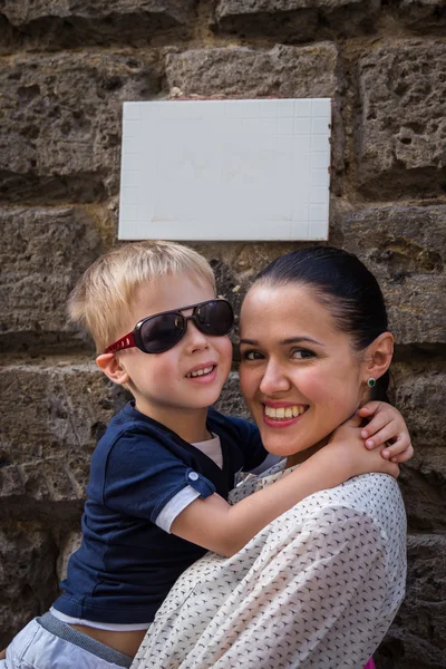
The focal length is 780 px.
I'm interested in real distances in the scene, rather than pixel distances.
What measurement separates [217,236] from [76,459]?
803 millimetres

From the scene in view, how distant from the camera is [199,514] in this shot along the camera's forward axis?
63.7 inches

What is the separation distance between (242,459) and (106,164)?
1.04 metres

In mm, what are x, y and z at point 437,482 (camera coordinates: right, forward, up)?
(614, 2240, -423)

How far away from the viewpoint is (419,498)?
7.38 feet

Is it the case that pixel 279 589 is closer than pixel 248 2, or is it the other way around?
pixel 279 589

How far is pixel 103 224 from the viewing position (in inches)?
97.4

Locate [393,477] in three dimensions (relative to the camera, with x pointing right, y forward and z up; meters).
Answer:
(0.36, 1.66, -0.30)

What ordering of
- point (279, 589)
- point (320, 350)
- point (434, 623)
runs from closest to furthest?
point (279, 589) → point (320, 350) → point (434, 623)

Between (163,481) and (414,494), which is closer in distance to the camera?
(163,481)

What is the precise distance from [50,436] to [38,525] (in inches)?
11.8

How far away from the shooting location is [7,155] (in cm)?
251

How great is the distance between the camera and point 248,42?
2.43 metres

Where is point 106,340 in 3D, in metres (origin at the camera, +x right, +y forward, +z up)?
(-0.28, 1.89, -0.01)

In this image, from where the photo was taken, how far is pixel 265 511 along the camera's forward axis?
5.18 feet

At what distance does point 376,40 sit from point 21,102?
113 cm

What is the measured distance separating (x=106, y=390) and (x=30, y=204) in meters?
0.67

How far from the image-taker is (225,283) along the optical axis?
2.36 metres

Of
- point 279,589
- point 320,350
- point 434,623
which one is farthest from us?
point 434,623

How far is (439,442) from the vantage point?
7.32 ft

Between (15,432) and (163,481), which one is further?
(15,432)

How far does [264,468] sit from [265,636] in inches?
32.6

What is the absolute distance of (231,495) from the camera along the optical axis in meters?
1.83
